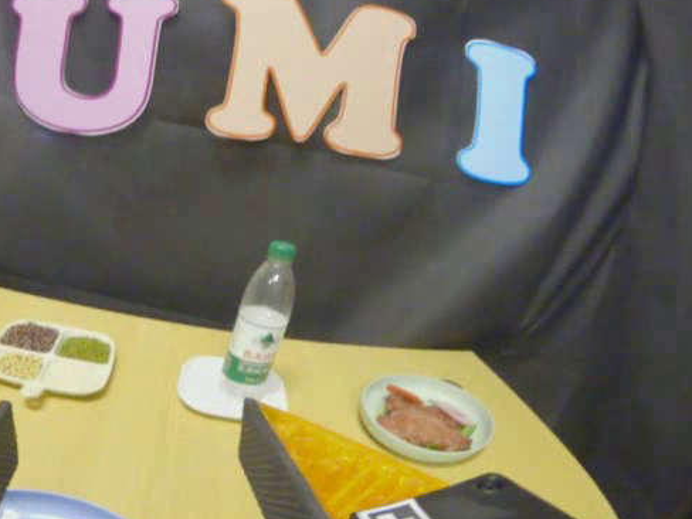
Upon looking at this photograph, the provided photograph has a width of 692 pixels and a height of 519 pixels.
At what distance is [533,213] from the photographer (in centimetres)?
92.4

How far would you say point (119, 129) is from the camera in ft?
2.23

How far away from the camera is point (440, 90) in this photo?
0.82 metres

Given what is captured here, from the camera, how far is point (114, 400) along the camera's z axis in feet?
1.55

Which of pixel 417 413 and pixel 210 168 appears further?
pixel 210 168

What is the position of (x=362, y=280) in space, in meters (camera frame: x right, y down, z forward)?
(0.032, 0.043, 0.879)

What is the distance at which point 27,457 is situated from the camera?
331mm

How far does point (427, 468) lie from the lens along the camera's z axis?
50.8 cm

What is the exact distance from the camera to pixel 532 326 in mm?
1019

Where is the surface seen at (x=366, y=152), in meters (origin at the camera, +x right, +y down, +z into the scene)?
(0.045, -0.211, 0.812)

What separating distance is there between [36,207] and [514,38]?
3.380 ft

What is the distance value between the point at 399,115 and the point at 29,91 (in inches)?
26.19

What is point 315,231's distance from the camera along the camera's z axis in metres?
0.83

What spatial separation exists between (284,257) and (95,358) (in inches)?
11.12

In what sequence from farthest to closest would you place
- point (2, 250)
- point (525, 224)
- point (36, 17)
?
point (525, 224)
point (2, 250)
point (36, 17)

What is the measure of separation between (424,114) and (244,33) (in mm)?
360

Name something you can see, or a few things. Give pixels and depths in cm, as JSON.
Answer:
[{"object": "tray", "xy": [51, 359], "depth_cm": 47.5}, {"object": "bottle", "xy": [261, 315], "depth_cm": 53.0}, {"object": "dish", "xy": [428, 417], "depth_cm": 58.6}]

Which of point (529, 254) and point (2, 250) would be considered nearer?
point (2, 250)
